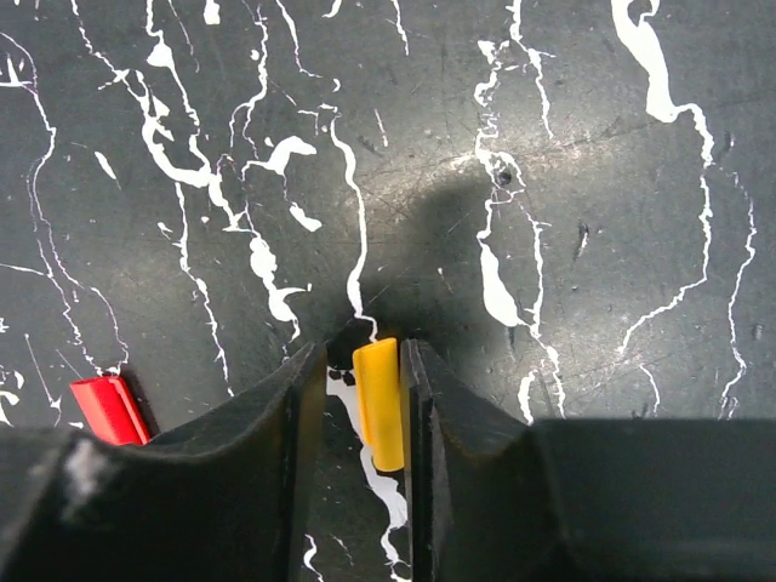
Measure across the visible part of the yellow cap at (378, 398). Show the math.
Actual span ≈ 4.2 cm
Opposite edges: (374, 343), (385, 470)
Apparent span = √((385 - 374)² + (470 - 343)²) = 127 px
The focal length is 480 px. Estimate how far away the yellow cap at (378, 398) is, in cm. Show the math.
Depth = focal length × actual span / apparent span = 480 × 4.2 / 127 = 15.9 cm
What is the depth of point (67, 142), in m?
0.15
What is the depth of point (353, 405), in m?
0.16
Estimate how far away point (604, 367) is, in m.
0.15
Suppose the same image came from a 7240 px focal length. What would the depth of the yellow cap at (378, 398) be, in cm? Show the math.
Depth = focal length × actual span / apparent span = 7240 × 4.2 / 127 = 239.4 cm
